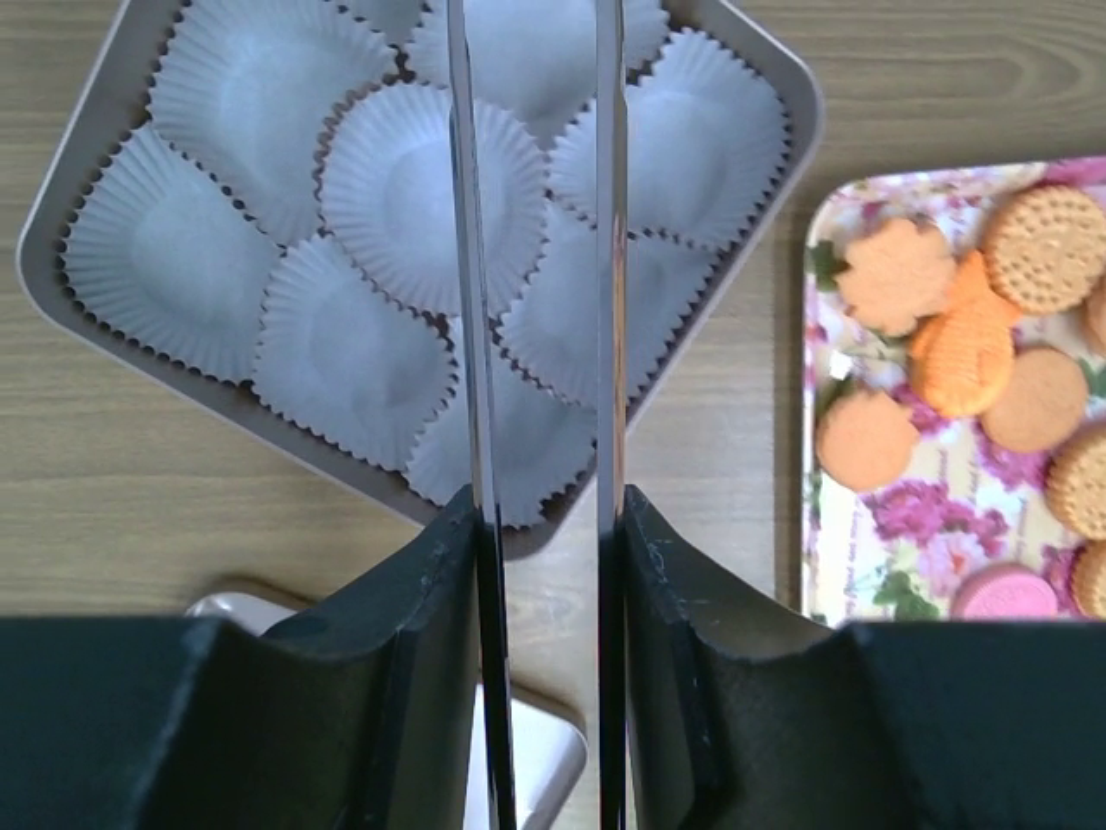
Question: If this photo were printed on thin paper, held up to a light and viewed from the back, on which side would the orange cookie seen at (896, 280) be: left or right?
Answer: left

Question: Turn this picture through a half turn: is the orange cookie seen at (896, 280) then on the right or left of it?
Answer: left

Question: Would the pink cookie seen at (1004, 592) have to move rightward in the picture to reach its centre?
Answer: no

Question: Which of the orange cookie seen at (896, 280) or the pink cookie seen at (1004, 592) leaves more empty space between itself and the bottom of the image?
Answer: the orange cookie

